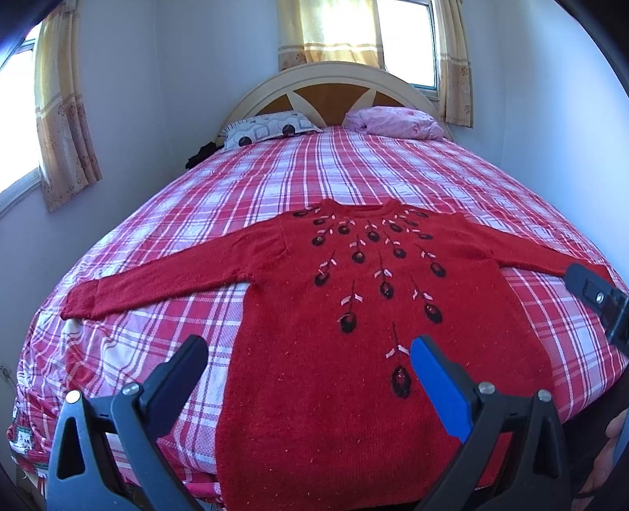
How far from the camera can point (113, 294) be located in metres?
0.308

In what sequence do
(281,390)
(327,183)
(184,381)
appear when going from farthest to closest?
(327,183) → (281,390) → (184,381)

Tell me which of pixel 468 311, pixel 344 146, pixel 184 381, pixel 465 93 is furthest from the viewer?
pixel 465 93

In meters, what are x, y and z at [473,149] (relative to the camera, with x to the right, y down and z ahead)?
(1.436, -0.973, 1.689)

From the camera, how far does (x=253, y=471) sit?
13.2 centimetres

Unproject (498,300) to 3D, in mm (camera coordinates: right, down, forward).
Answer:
(237, 55, 242)

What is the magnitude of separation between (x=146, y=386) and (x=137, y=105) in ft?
6.782

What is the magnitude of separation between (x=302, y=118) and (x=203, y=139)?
0.987 m

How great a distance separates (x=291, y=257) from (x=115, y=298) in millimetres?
312

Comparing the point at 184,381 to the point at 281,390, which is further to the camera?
the point at 281,390

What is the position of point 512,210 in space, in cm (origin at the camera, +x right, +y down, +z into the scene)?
(55.3, -13.3, 50.1)

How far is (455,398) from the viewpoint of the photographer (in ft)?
0.203

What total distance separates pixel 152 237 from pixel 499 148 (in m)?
2.635

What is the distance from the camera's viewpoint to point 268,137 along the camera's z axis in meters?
1.326

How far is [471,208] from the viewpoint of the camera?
1.627ft

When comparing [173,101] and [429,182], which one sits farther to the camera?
[173,101]

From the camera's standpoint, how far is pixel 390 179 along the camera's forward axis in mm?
647

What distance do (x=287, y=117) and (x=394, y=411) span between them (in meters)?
1.585

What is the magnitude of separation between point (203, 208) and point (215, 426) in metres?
0.528

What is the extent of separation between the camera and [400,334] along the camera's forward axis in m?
0.236

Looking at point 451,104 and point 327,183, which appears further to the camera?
point 451,104

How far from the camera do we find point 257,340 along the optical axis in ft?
0.792

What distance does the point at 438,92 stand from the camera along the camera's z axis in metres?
1.444
